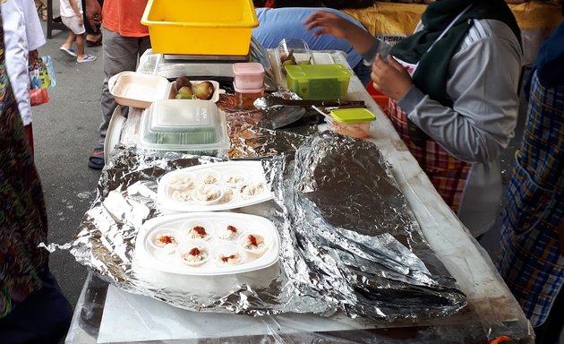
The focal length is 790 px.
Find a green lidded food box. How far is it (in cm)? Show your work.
Pixel: (318, 81)
Edges: (286, 78), (347, 83)
Size in pixels = √((347 - 286)² + (83 - 78)²) = 61 px
Real size ≈ 17.3 cm
Distance = focal length × real size / size in pixels = 790 × 17.3 / 61 = 224.0 cm
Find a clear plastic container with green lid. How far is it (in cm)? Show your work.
Pixel: (184, 127)
Edges: (141, 124), (226, 130)
Size in pixels = √((226 - 141)² + (130 - 124)²) = 85 px
Real size ≈ 21.0 cm
Distance = focal length × real size / size in pixels = 790 × 21.0 / 85 = 195.2 cm
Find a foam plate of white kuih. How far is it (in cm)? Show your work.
Pixel: (210, 244)
Edges: (135, 244), (278, 242)
Size in pixels = √((278 - 135)² + (244 - 242)²) = 143 px
Real size ≈ 28.7 cm
Distance = focal length × real size / size in pixels = 790 × 28.7 / 143 = 158.6 cm
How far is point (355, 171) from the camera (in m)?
1.718
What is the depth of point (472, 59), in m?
1.799
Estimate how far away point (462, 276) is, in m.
1.559
